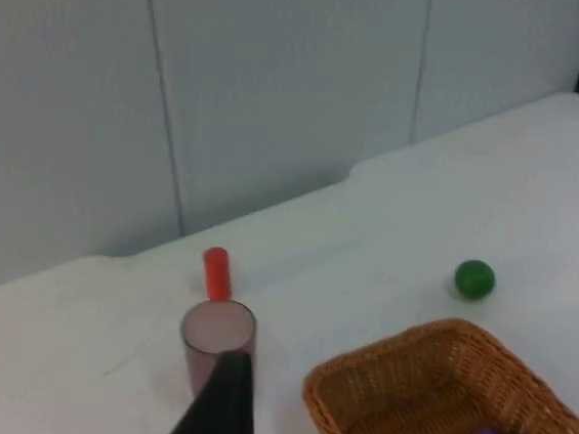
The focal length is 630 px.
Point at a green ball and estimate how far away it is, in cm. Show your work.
Pixel: (474, 277)
Endpoints: (475, 260), (475, 299)
Span in the image = 299 − 260 = 39 px
Real span ≈ 4.5 cm
Depth = focal length × real span ÷ span in the image = 630 × 4.5 ÷ 39 = 72.7 cm
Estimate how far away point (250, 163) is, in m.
0.89
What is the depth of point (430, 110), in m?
1.04
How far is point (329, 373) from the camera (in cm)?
57.0
